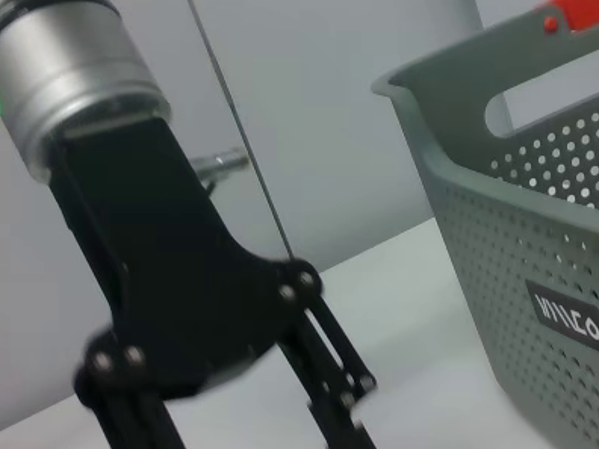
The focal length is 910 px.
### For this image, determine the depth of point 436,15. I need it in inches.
about 34.0 in

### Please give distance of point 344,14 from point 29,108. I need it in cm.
about 53.3 cm

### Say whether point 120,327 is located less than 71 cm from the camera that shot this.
yep

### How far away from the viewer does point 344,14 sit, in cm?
about 85.2 cm

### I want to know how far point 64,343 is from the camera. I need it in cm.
about 86.1 cm

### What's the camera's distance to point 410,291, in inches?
about 29.0 in

